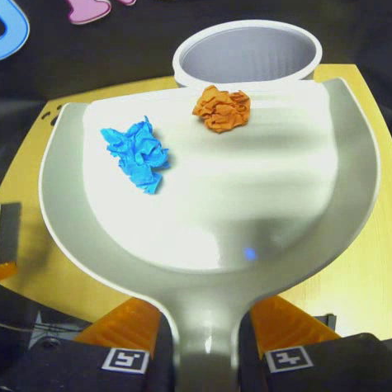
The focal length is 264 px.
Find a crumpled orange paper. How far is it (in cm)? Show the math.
Pixel: (222, 108)
Edge pixels: (194, 106), (249, 115)
Size in pixels = sqrt((249 - 194)**2 + (115 - 106)**2) = 56 px
Physical size ~ 3.4 cm
Distance from the camera = focal length * physical size / size in pixels = 264 * 3.4 / 56 = 16.0 cm
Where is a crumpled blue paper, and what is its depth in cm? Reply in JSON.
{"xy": [138, 154], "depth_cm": 15.4}
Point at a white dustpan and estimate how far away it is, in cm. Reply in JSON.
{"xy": [210, 195], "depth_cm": 15.0}
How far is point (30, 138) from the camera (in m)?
0.73
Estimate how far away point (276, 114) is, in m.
0.16
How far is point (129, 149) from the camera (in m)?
0.16
